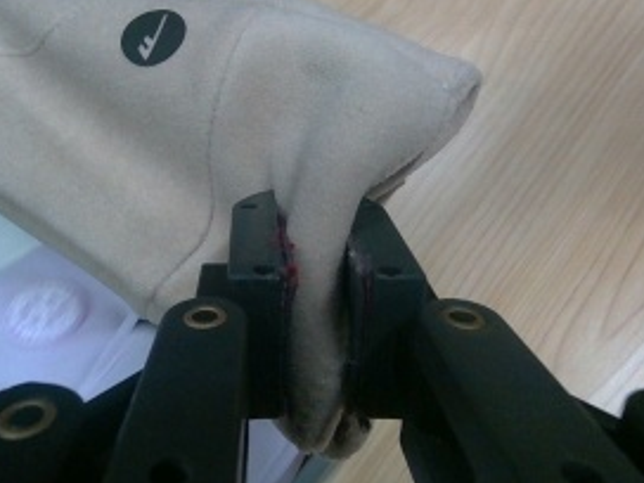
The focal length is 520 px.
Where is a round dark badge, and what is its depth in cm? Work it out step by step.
Location: (157, 31)
Opposite edges: (130, 59), (176, 14)
Size in pixels = √((176 - 130)² + (59 - 14)²) = 64 px
Real size ≈ 1.6 cm
Depth = focal length × real size / size in pixels = 520 × 1.6 / 64 = 13.0 cm
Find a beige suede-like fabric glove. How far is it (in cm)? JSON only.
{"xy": [124, 95], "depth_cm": 12.1}
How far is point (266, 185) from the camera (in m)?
0.11
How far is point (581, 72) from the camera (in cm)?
26.1
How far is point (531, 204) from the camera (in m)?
0.24
